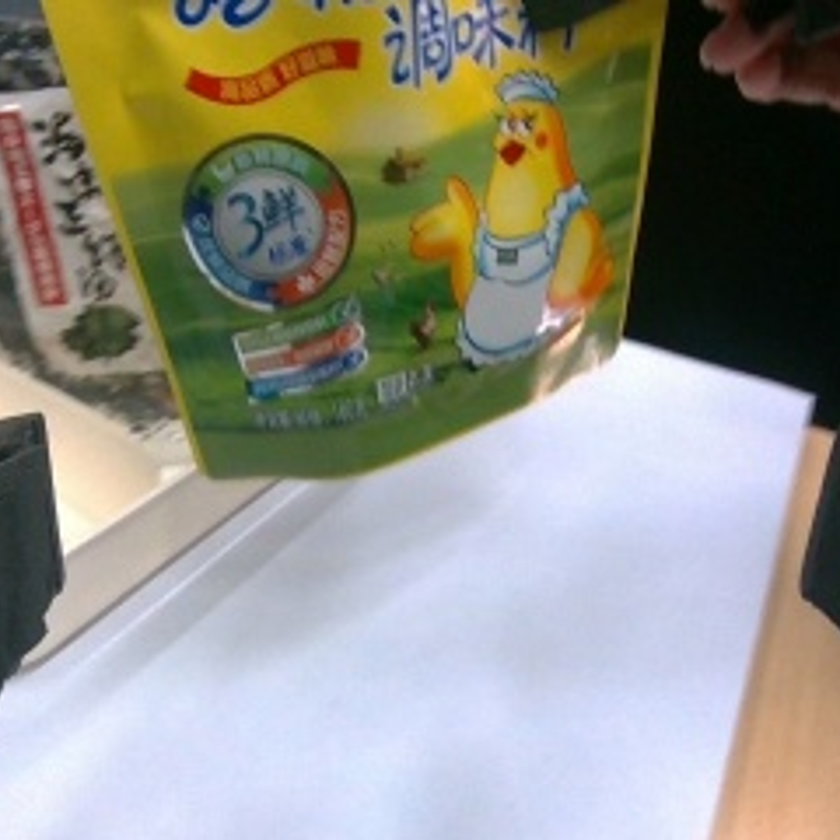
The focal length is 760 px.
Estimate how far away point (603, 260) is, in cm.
24.2
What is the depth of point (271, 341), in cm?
21.8
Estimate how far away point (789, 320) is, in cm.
73.0
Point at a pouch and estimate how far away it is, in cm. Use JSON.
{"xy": [355, 225], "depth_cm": 20.6}
